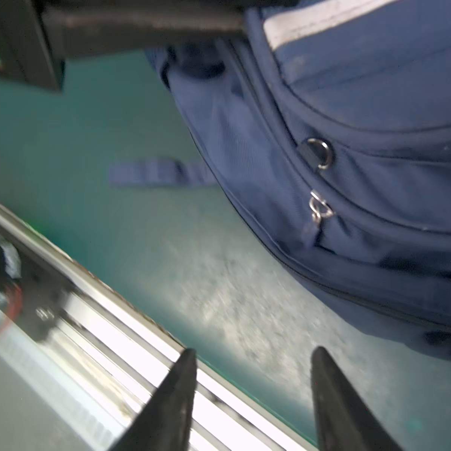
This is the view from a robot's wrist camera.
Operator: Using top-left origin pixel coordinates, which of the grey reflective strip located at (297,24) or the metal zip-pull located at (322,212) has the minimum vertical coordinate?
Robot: the grey reflective strip
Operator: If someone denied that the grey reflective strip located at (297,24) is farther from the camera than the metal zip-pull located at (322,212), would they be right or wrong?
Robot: right
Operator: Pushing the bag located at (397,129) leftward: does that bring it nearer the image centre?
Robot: yes
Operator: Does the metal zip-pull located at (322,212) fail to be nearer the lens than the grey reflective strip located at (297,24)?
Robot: yes
